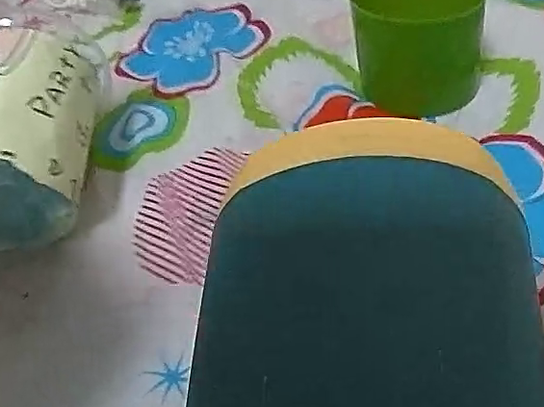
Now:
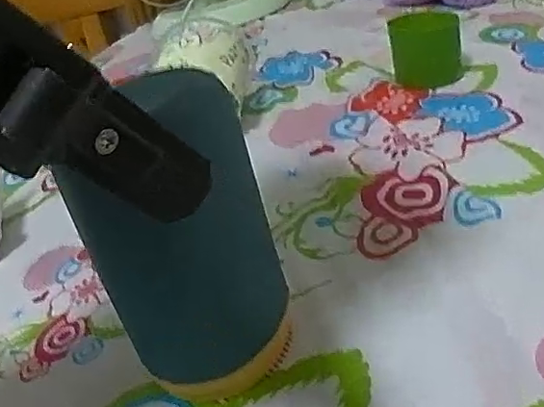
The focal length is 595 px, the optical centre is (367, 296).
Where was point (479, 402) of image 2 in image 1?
out of view
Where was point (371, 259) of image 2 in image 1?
out of view
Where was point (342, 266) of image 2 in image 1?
out of view
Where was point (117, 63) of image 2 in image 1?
out of view
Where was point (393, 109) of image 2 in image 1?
hidden
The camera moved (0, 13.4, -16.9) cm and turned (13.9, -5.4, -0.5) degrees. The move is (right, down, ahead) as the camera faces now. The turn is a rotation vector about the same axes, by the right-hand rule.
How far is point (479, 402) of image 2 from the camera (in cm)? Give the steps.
In image 1: out of view, so can't triangulate
Depth: about 20.1 cm
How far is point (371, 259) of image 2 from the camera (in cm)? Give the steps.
In image 1: out of view, so can't triangulate
Depth: about 26.6 cm
